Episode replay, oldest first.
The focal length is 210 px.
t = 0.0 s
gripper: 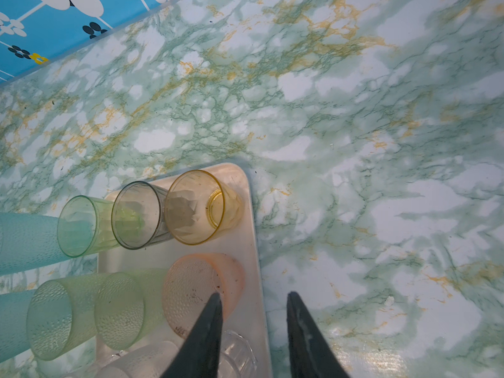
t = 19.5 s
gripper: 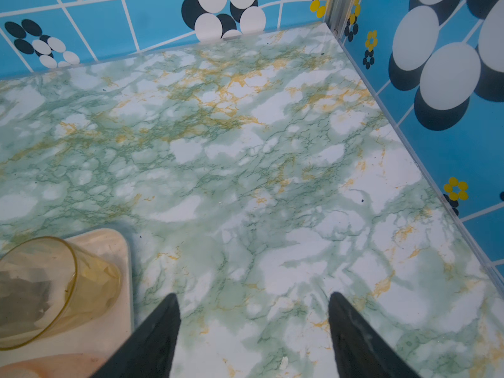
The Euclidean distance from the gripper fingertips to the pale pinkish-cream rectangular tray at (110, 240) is twenty-three centimetres.
